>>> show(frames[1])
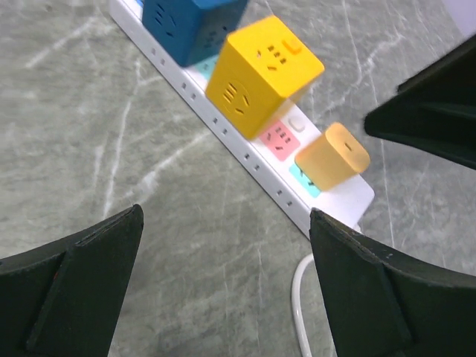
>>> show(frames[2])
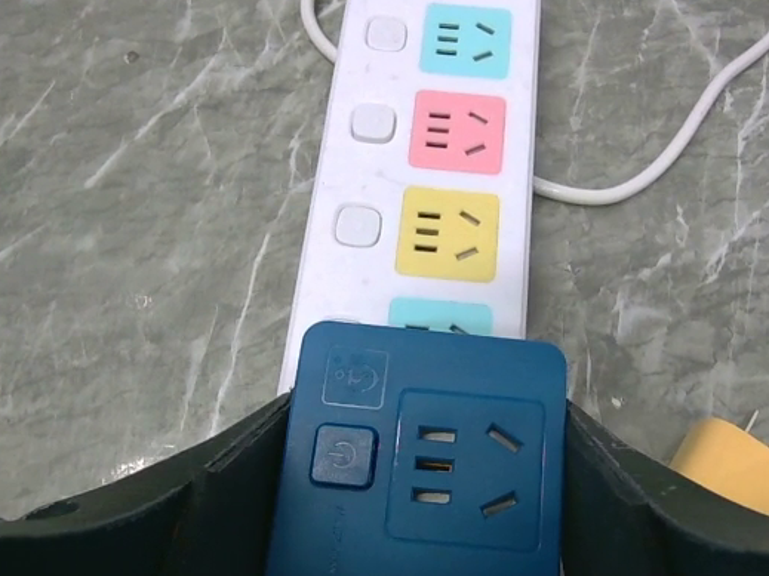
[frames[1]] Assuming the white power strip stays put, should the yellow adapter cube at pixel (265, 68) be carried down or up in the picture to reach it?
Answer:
down
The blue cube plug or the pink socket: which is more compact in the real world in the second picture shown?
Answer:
the pink socket
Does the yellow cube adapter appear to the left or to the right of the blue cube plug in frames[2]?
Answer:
right
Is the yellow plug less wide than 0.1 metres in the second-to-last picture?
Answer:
yes
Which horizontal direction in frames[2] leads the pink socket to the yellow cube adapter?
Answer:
right
